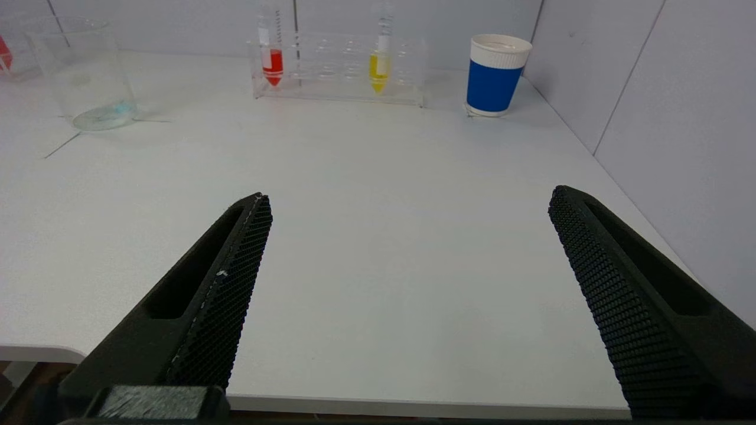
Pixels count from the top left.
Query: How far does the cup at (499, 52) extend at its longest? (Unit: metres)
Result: 0.111 metres.
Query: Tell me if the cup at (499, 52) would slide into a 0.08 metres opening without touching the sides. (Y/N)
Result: Y.
